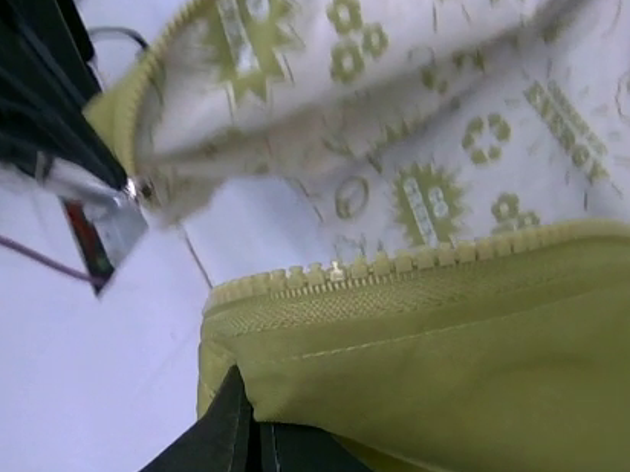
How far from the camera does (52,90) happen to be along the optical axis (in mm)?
223

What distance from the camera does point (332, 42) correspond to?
24.4 cm

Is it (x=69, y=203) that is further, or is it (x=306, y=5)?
(x=69, y=203)

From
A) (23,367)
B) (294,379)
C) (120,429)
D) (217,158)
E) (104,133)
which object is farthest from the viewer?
(23,367)

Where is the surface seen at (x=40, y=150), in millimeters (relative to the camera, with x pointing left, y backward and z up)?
(118, -254, 37)

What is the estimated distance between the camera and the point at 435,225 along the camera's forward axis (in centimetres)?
38.9

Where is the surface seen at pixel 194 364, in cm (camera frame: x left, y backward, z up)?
(10.0, -48.7, -10.7)

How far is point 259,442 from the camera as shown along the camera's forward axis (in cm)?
9.4

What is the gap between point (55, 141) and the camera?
0.246m

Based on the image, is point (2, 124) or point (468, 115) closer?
point (2, 124)

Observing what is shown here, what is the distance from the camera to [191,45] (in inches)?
9.01

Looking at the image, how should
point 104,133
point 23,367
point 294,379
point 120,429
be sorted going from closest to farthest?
1. point 294,379
2. point 104,133
3. point 120,429
4. point 23,367

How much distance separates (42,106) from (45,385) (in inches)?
19.13

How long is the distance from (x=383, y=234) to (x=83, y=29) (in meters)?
0.223

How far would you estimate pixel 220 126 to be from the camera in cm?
23.7

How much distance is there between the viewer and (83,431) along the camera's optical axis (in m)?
0.560

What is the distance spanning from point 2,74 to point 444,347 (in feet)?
0.640

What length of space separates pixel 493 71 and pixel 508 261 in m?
0.298

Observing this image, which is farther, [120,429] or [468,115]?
[120,429]

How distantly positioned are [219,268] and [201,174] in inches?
9.87

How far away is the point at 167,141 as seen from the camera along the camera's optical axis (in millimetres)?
232

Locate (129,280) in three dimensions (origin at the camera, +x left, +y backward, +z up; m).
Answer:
(0.179, -0.566, -0.043)

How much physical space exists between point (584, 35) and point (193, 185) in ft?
0.780
